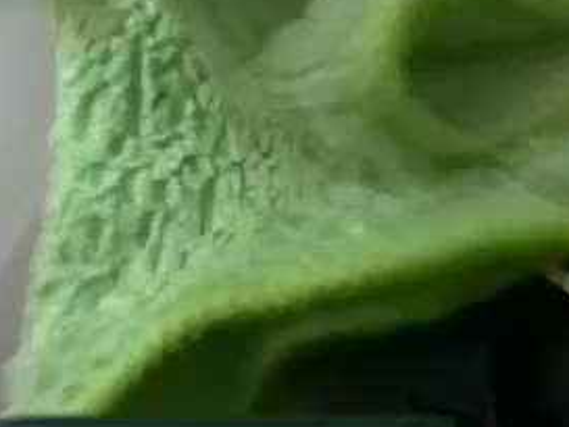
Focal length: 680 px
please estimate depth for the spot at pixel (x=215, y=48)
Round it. I'd say 12 cm.
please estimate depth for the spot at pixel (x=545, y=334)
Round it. I'd say 7 cm.
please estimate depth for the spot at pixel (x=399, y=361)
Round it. I'd say 7 cm.
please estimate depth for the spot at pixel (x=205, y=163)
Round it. I'd say 11 cm.
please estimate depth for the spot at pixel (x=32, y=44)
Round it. I'd say 13 cm.
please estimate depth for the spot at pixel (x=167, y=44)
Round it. I'd say 12 cm.
